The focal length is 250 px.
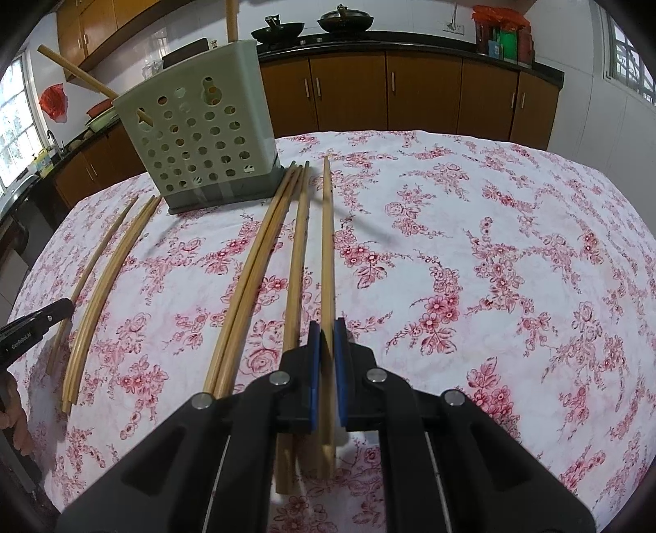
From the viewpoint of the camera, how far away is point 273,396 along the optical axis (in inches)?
2.73

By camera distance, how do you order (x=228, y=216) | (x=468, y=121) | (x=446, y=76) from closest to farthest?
(x=228, y=216) → (x=446, y=76) → (x=468, y=121)

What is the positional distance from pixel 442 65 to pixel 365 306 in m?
1.420

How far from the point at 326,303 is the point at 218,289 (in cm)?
7.6

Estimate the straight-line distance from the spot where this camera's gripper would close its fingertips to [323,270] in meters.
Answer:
0.045

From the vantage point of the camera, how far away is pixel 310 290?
0.153m

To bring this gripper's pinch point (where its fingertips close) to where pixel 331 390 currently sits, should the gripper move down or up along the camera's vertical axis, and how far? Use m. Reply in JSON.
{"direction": "down", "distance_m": 0.022}

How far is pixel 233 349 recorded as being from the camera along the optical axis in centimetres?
12.7

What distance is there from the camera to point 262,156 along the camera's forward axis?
7.70 inches

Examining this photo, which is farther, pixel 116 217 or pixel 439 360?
pixel 116 217

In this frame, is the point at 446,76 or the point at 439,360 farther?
the point at 446,76

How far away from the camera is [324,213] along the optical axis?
0.195 m

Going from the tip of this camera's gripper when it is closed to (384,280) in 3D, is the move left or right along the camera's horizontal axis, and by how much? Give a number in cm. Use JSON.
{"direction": "right", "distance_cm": 3.5}

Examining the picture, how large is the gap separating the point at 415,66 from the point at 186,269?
1.385 meters

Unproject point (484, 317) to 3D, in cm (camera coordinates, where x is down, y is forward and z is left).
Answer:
(2.9, 12.5, -9.2)

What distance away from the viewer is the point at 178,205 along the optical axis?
0.760ft

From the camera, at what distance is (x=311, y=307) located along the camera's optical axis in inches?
5.70

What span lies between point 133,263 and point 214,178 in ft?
0.379

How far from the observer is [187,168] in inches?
7.74

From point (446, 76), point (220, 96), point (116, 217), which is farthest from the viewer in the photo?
point (446, 76)

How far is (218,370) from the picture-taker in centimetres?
12.0

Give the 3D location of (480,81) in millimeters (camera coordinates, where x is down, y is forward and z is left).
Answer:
(-1017, 892, -842)

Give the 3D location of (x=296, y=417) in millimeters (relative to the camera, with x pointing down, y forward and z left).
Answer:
(44, 64, 9)

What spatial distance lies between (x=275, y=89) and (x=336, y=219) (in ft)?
4.205

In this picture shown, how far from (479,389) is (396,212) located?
0.144 metres

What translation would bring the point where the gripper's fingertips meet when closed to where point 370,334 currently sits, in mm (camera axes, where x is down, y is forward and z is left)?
(-1, 0, -22)

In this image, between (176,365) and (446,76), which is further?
(446,76)
